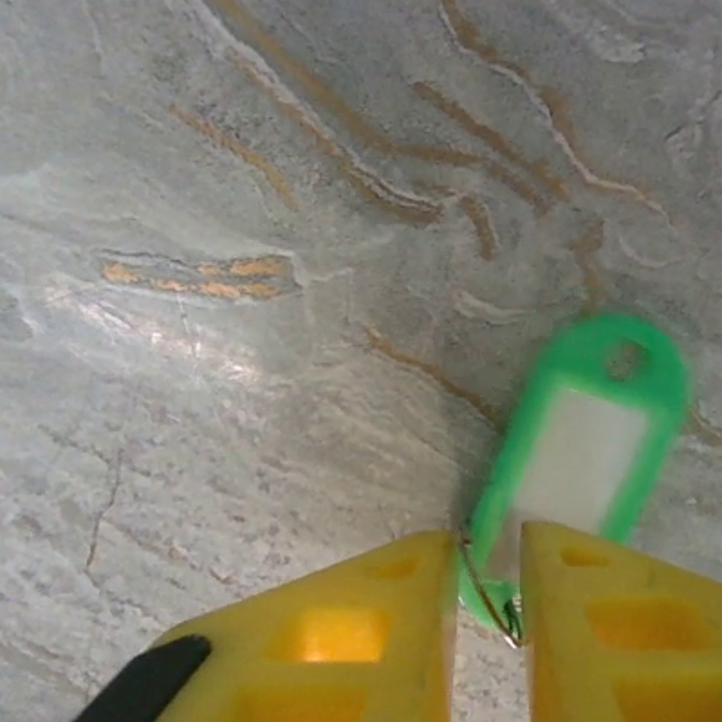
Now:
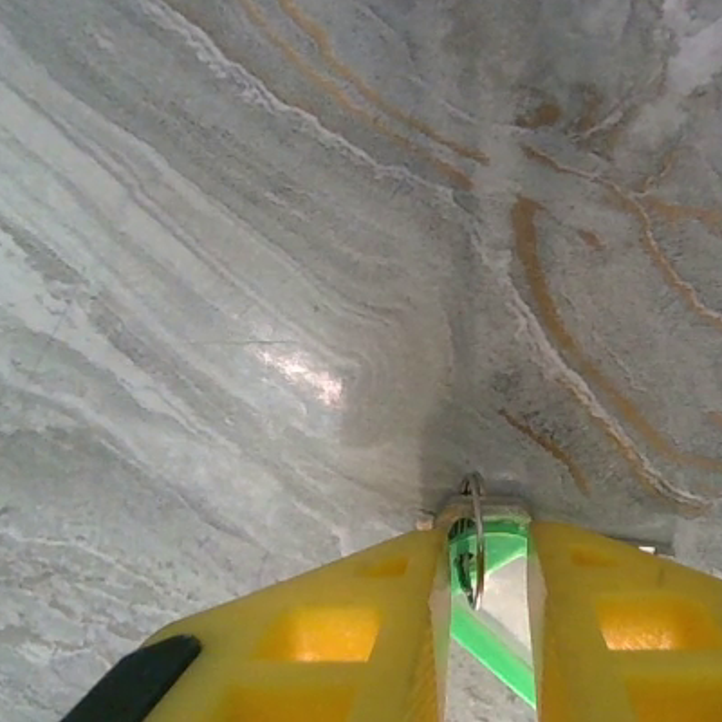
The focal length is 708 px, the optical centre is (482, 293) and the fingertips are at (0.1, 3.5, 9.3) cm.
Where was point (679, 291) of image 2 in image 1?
out of view
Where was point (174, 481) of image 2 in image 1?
out of view
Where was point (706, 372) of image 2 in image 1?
[401, 31]
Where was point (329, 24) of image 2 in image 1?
out of view
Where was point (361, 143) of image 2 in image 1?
out of view
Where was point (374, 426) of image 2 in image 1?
[25, 143]
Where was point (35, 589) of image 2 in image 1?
out of view
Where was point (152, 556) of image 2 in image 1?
out of view
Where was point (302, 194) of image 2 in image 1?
out of view
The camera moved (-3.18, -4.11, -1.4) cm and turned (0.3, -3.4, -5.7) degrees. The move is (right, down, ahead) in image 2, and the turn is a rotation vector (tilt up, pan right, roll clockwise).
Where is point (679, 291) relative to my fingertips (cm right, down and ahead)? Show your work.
Match in image 1: out of view, so can't triangulate
Depth: about 9.2 cm
Right of the camera = (x - centre x) * depth / focal length = (679 - 482) * 9.2 / 708 = 2.6 cm
Down from the camera = (y - centre y) * depth / focal length = (291 - 293) * 9.2 / 708 = 0.0 cm
Offset = (right, down, depth) - fingertips = (2.6, 0.0, 9.2) - (0.1, 3.5, 9.3) = (2.5, -3.5, -0.1) cm
Between the fingers? no
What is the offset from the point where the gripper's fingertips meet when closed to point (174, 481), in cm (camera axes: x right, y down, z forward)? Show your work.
Match in image 1: out of view, so can't triangulate
Depth: about 10.4 cm
Right of the camera = (x - centre x) * depth / focal length = (174 - 482) * 10.4 / 708 = -4.5 cm
Down from the camera = (y - centre y) * depth / focal length = (481 - 293) * 10.4 / 708 = 2.8 cm
Offset = (right, down, depth) - fingertips = (-4.5, 2.8, 10.4) - (0.1, 3.5, 9.3) = (-4.6, -0.7, 1.1) cm
Between the fingers? maybe
